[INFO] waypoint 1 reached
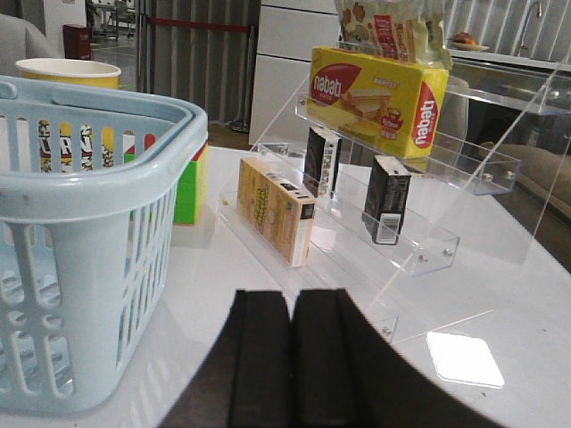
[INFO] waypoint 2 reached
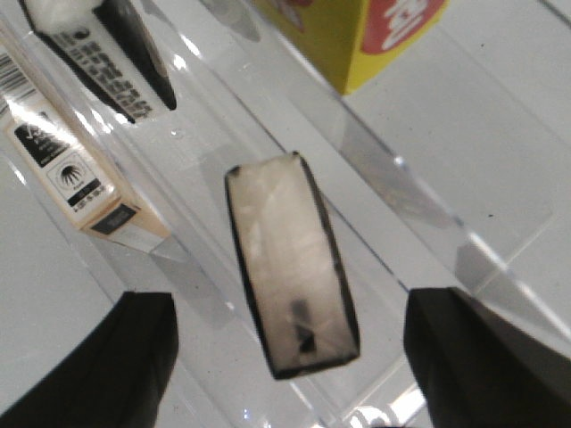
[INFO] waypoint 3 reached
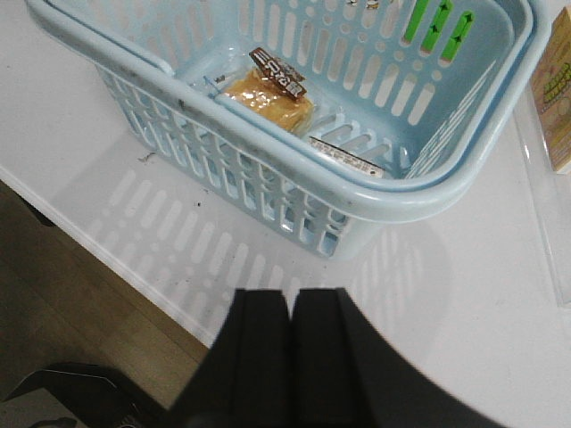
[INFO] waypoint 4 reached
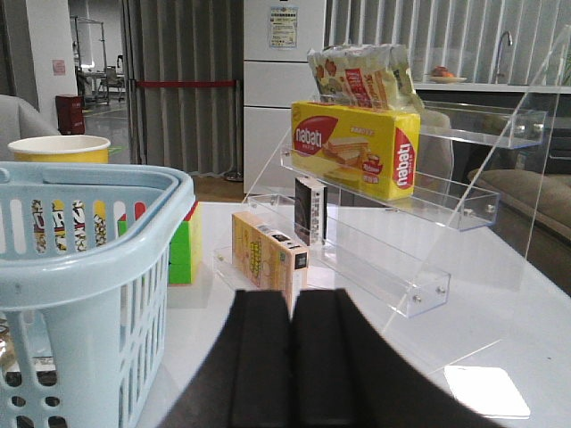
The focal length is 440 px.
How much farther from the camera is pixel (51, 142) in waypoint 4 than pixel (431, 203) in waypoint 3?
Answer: 376 mm
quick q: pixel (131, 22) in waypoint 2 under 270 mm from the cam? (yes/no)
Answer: Yes
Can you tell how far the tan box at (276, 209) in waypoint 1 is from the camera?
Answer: 513 mm
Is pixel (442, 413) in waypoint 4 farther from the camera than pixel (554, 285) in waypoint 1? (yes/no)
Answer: No
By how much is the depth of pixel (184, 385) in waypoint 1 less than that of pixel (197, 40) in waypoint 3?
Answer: 125 mm
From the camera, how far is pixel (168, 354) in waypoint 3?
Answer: 1091 mm
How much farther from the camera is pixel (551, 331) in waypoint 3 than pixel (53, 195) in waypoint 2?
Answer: 203 mm
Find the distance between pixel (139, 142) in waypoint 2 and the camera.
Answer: 274 mm
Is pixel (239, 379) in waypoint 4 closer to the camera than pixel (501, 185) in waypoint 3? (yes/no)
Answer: Yes
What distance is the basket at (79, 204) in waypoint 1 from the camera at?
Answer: 203 mm
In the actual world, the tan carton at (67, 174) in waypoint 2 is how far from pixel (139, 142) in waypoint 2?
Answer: 92 mm
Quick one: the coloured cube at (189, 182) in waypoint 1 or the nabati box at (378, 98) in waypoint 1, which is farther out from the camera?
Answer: The coloured cube
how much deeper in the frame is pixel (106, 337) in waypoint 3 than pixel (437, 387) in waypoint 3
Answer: 1026 mm
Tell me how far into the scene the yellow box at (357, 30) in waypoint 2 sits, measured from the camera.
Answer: 126 mm
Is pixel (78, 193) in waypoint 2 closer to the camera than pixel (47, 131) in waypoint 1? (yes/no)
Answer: Yes
